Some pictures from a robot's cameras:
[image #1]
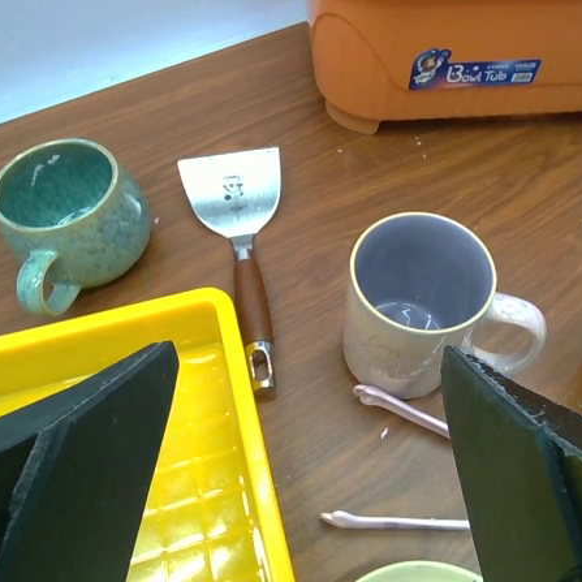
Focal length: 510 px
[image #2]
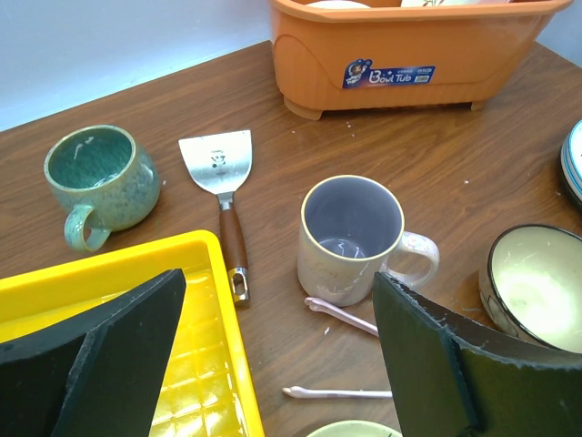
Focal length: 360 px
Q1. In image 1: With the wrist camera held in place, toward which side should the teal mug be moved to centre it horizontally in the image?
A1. right

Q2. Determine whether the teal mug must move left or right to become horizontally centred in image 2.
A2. right

